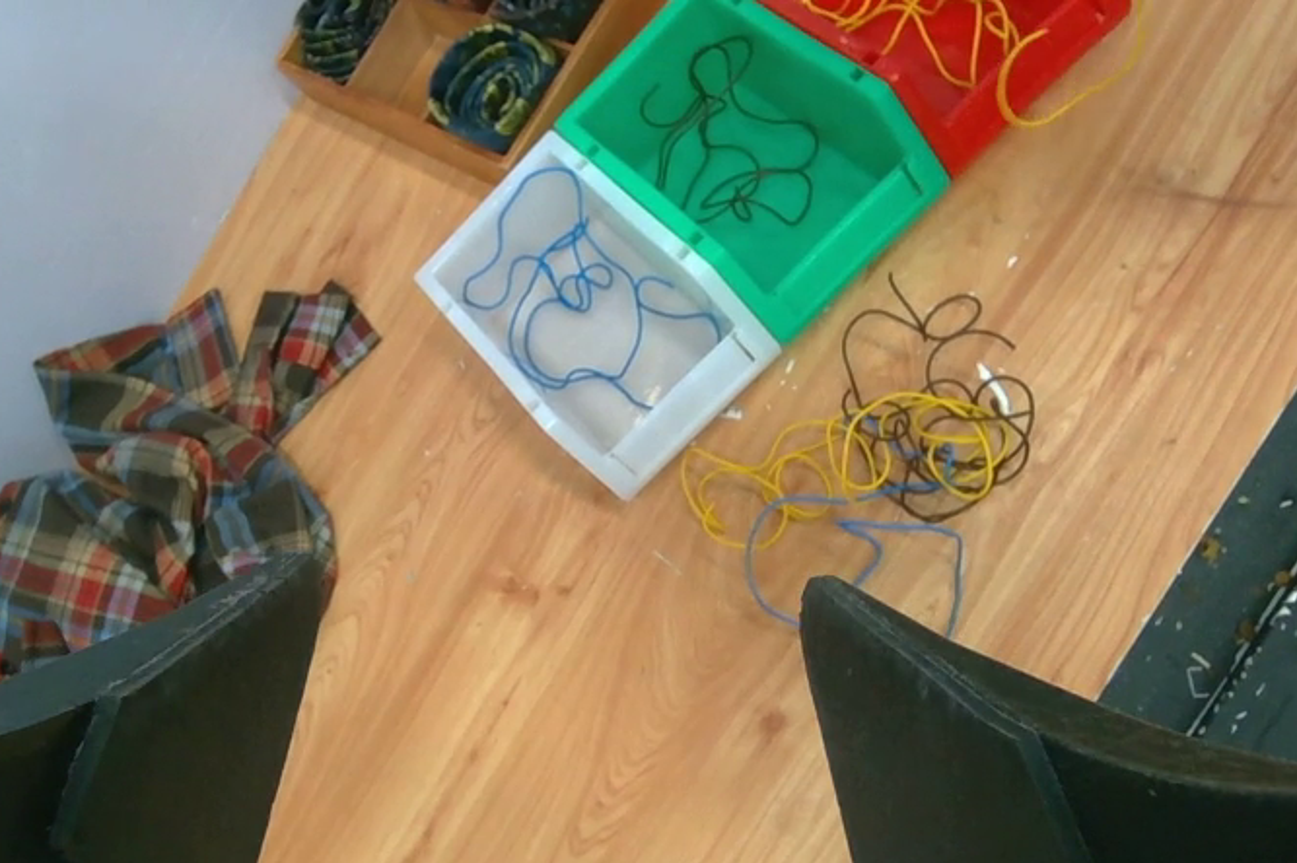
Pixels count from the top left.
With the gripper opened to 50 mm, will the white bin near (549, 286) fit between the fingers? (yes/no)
no

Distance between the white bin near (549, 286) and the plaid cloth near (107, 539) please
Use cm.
36.5 cm

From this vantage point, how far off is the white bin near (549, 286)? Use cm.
54.8 cm

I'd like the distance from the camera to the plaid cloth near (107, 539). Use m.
0.602 m

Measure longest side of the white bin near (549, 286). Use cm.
18.5 cm

